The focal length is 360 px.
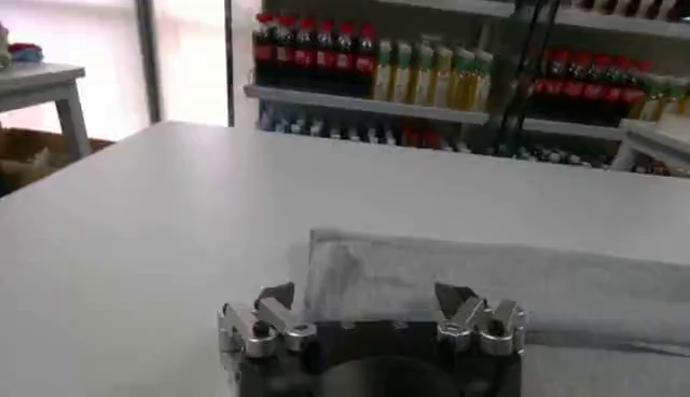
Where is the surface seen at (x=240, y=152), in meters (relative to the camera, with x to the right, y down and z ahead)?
(-0.144, -0.069, 0.488)

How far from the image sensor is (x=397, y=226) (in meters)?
0.353

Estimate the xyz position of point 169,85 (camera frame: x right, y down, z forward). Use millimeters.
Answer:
(-949, -632, 1903)

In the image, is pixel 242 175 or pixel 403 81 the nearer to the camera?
pixel 242 175

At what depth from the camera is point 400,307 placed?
0.800ft

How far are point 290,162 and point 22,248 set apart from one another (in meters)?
0.285

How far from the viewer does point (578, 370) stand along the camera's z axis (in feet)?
0.701

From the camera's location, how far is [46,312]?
213 mm

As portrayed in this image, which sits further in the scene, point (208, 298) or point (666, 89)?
point (666, 89)

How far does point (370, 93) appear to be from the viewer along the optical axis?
1.317 m

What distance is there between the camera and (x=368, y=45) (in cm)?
124.4

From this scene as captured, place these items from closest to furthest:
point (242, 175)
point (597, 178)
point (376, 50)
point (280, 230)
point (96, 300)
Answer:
point (96, 300) → point (280, 230) → point (242, 175) → point (597, 178) → point (376, 50)

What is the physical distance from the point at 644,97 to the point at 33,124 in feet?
9.817

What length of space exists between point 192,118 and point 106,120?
51.8 centimetres

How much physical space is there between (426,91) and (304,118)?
19.90 inches

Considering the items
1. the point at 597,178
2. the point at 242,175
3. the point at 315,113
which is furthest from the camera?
the point at 315,113

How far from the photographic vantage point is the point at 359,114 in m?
1.515

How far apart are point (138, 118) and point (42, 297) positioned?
2.094 metres

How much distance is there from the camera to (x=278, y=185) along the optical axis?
40.9 cm

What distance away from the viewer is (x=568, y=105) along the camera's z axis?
1326mm

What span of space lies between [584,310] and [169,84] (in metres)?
2.114

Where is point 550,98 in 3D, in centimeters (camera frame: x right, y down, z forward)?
(76.2, -39.0, 131.7)

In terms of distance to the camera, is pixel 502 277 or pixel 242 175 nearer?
pixel 502 277
